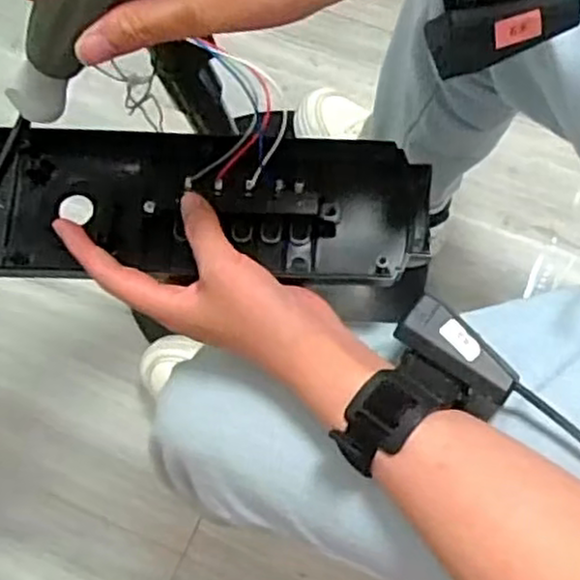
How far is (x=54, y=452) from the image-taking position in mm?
1018

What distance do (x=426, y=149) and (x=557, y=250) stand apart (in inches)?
12.98

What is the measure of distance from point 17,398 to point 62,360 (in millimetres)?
77

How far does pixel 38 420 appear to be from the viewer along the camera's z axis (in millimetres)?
1034

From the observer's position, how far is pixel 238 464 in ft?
1.410

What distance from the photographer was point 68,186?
0.487 metres

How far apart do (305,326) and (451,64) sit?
15.5cm

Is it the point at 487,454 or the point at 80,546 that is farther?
the point at 80,546

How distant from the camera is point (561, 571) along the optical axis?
309 mm

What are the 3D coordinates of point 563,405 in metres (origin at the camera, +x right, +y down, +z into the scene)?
(0.154, 0.065, 0.400)

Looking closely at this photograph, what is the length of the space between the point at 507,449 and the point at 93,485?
75.6 cm

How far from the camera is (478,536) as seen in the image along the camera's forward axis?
0.330 metres

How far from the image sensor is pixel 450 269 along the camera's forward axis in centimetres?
100.6

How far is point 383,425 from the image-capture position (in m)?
0.368

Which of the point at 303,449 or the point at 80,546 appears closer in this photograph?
the point at 303,449

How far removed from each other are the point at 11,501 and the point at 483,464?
2.720 feet

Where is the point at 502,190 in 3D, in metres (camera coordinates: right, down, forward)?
(0.307, -0.143, 1.028)

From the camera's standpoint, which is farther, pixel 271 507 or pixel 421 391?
pixel 271 507

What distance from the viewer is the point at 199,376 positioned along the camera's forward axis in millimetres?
451

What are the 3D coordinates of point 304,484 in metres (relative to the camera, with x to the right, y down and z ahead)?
(0.009, 0.109, 0.415)

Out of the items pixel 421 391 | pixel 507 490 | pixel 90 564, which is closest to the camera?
pixel 507 490

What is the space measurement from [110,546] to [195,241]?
67.8cm

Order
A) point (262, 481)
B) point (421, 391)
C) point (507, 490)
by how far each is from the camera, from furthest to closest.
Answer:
point (262, 481) > point (421, 391) > point (507, 490)
